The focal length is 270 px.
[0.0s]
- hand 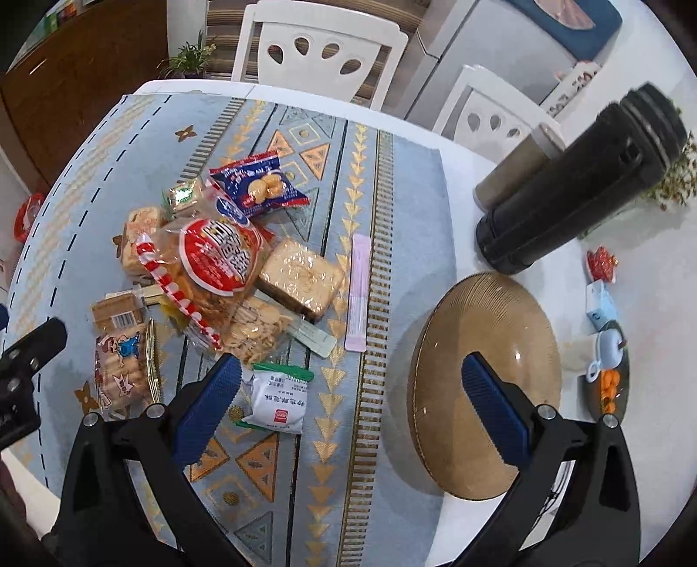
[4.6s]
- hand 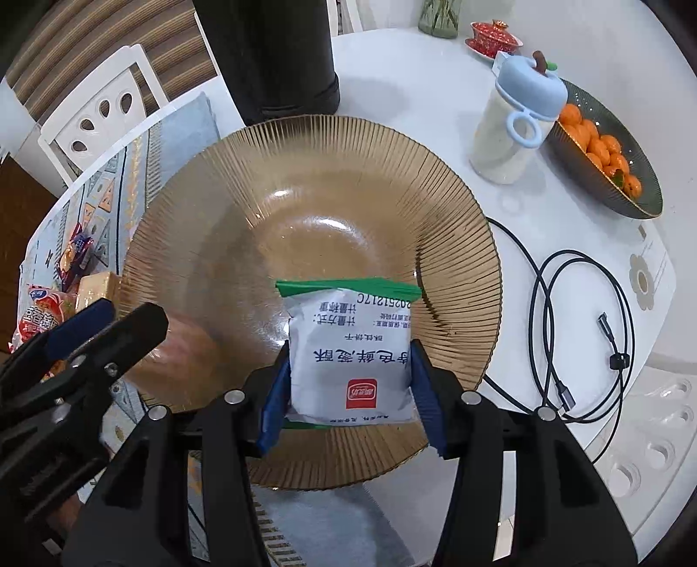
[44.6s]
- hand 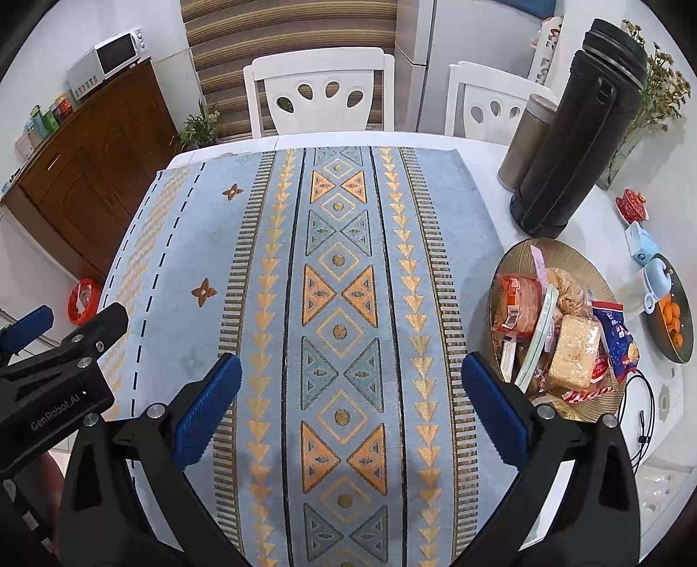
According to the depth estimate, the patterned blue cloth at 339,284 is three hundred forty-four millimetres from the camera.
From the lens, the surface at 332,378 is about two hundred eighty-seven millimetres away.
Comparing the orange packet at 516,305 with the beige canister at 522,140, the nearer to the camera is the orange packet.
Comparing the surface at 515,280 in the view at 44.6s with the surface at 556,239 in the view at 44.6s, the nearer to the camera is the surface at 515,280 in the view at 44.6s.
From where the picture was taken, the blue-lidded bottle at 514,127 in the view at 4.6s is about one hundred sixty millimetres away.
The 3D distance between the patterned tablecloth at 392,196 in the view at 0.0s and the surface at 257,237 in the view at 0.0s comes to two hundred twenty-nine millimetres.
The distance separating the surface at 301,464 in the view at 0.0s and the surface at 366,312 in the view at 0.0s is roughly one hundred eighty-four millimetres.
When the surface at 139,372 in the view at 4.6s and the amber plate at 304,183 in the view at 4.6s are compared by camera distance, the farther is the amber plate at 304,183 in the view at 4.6s.
